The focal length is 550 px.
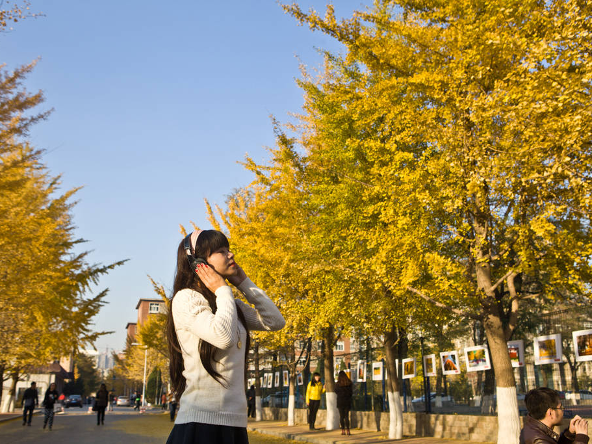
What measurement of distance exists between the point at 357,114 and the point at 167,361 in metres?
38.4

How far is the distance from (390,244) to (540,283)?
867 cm

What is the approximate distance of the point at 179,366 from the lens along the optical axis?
2568 millimetres

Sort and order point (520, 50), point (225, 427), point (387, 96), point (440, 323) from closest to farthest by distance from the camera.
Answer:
point (225, 427) → point (520, 50) → point (387, 96) → point (440, 323)

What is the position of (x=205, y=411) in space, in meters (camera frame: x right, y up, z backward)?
(-0.38, -0.79, -2.31)

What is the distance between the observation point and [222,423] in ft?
7.60

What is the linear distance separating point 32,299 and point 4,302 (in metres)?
0.93

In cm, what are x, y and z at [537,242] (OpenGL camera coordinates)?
(492, -41, -1135)

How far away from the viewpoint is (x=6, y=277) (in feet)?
55.8

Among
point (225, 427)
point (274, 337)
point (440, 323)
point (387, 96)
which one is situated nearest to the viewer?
point (225, 427)

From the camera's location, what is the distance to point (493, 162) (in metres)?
9.04

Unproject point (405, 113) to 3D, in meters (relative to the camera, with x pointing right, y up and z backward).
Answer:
(2.25, 2.22, -11.39)

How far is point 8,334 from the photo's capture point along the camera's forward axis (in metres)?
19.6

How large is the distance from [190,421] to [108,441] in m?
13.8

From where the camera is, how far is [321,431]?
61.0 ft

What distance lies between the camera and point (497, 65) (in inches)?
450

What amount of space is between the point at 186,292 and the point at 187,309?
0.29 ft

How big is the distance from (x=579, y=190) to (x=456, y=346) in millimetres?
10063

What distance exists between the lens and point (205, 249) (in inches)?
101

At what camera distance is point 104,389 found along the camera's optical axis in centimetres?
2457

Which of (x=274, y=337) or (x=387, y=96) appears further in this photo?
(x=274, y=337)

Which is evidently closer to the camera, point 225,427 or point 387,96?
point 225,427

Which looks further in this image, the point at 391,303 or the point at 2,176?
the point at 391,303
